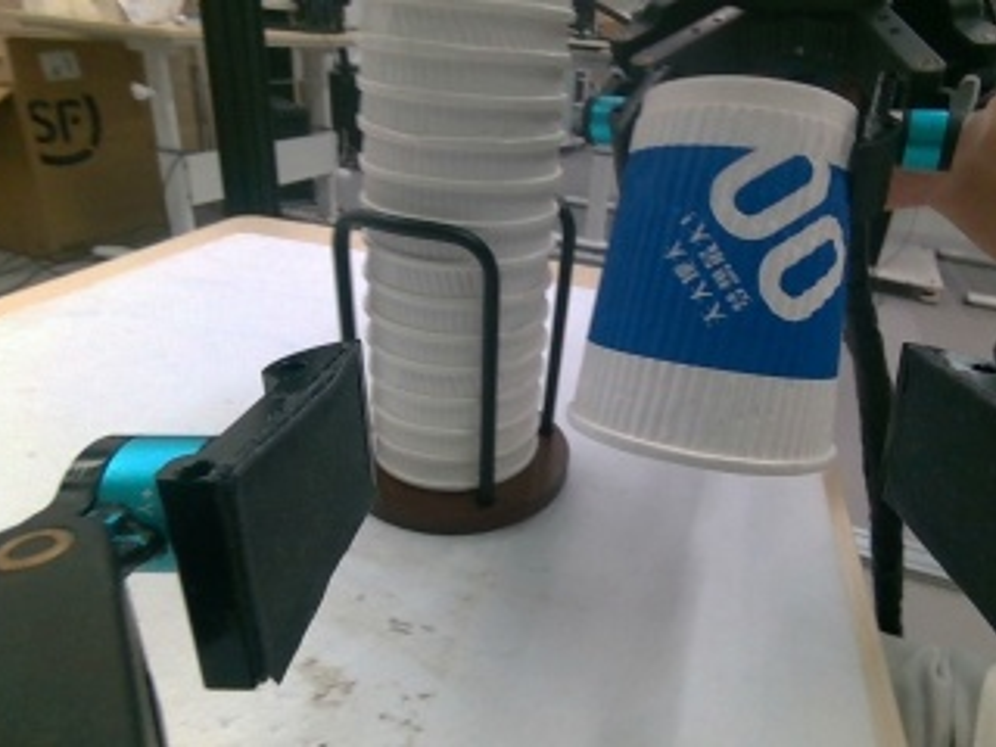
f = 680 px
Along its longest axis, how long is the blue-and-white paper cup? (Unit: centimetres)
9.2 cm
I'm curious how wide the blue-and-white paper cup is. (Unit: centimetres)
5.9 cm
The blue-and-white paper cup @ x=704, y=390 from the dark round holder @ x=437, y=512, distance? (Unit: centimetres)
16.0 cm
